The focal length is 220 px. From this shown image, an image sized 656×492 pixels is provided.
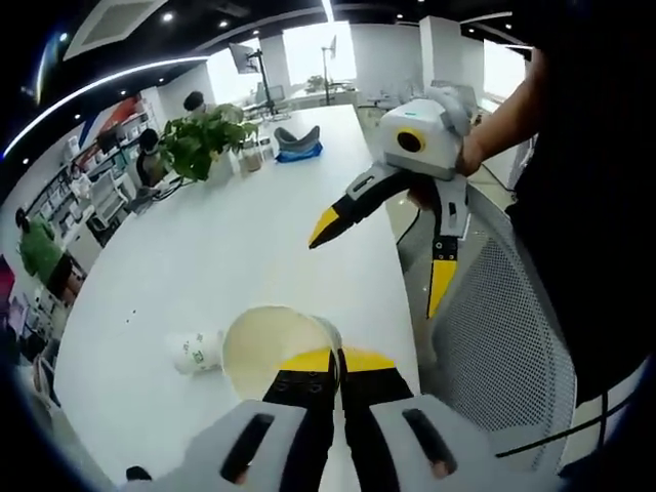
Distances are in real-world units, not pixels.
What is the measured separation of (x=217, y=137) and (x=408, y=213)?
63.97 inches

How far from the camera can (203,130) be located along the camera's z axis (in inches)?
21.72

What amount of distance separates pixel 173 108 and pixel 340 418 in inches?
282.90

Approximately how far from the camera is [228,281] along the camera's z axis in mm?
390

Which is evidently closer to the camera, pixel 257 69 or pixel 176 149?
pixel 176 149

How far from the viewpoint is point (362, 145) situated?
0.807 m

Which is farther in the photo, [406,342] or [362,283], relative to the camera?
[362,283]

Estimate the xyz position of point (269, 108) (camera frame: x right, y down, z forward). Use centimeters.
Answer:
(-64.7, -139.1, 181.2)

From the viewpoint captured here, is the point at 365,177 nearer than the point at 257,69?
Yes

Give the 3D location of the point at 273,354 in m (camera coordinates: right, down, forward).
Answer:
(-0.035, 0.064, 0.113)

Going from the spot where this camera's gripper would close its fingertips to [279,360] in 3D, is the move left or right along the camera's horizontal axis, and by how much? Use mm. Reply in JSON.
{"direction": "left", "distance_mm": 30}

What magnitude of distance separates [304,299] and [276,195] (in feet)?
1.171

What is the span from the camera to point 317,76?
10.667 feet

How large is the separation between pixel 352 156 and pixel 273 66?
5454 mm

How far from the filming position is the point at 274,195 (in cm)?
59.4

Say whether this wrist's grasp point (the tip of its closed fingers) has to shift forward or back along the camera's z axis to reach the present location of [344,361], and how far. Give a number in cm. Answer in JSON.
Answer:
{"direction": "back", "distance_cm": 3.0}

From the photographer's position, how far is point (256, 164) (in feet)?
2.426

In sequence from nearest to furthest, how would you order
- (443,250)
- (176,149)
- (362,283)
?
(443,250) → (362,283) → (176,149)

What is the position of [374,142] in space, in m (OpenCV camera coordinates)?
(0.610, -1.497, 2.883)

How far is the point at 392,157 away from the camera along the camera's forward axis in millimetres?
203

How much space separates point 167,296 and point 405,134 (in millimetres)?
524

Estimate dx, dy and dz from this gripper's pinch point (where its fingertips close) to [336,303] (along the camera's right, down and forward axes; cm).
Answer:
(0.9, 4.3, 21.2)

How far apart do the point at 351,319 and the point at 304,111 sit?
1.813m

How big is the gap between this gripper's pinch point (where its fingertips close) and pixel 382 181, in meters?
0.165

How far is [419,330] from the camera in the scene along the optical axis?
31.2 cm

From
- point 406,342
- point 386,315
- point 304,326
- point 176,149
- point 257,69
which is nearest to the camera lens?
point 304,326

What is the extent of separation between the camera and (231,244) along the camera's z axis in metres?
0.467
